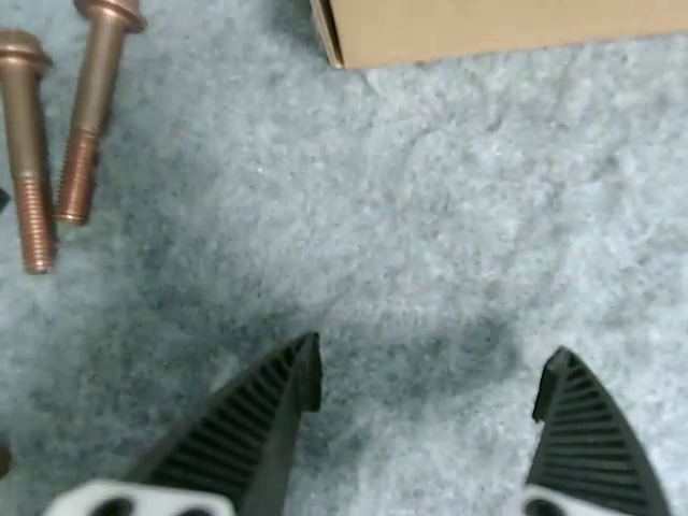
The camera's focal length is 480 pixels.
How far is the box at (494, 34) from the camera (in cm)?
13.9
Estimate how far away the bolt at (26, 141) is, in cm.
14.7
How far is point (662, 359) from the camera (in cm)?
13.0
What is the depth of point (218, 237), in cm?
14.4
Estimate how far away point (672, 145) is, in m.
0.137
